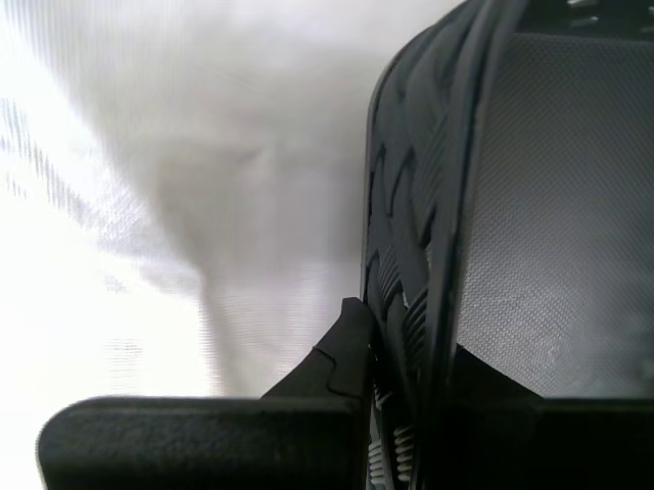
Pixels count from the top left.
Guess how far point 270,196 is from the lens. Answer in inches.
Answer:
5.3
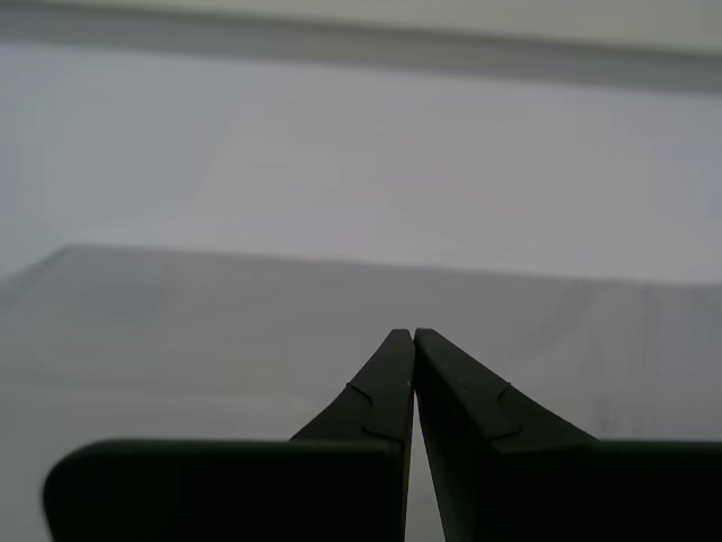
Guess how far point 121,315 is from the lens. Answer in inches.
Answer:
19.5
